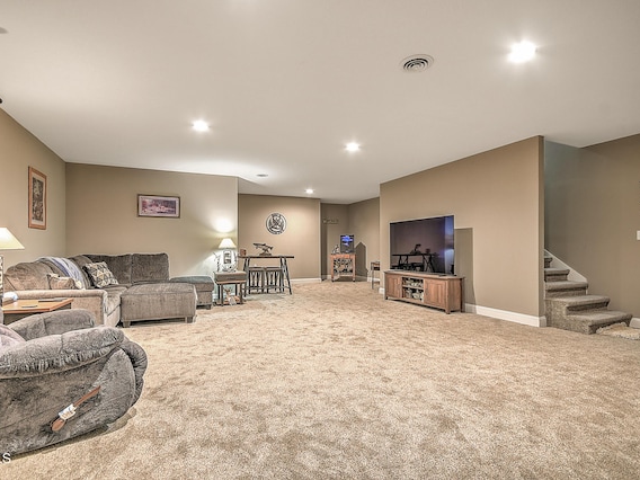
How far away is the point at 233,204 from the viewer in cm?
695

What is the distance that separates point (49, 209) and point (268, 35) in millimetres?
4548

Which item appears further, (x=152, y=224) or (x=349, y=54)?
(x=152, y=224)

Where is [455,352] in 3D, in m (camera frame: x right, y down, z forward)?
(1.29, 1.06, 3.32)

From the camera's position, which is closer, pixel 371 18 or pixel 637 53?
pixel 371 18

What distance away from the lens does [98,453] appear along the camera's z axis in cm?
167

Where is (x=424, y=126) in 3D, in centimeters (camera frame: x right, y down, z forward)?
(123, -133, 412)

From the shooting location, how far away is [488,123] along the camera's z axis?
158 inches

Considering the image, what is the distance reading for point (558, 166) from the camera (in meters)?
5.42

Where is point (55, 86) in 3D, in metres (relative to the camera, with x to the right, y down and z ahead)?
(-2.33, -1.36, 3.02)

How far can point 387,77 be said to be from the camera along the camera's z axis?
291 cm

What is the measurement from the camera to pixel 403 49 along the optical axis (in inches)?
97.9

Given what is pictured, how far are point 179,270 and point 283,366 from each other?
4348mm

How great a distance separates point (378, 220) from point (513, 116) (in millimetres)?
6228

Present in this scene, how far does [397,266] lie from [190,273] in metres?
3.94

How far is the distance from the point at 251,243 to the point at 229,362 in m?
6.62

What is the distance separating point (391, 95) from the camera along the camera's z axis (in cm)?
326

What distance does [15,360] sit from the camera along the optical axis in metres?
1.54

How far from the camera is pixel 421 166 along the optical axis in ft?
20.1

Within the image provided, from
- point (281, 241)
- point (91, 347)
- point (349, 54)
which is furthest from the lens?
point (281, 241)

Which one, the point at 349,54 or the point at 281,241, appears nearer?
the point at 349,54

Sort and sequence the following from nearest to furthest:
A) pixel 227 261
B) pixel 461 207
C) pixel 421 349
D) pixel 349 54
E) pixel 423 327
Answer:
1. pixel 349 54
2. pixel 421 349
3. pixel 423 327
4. pixel 461 207
5. pixel 227 261

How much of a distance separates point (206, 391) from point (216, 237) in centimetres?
475
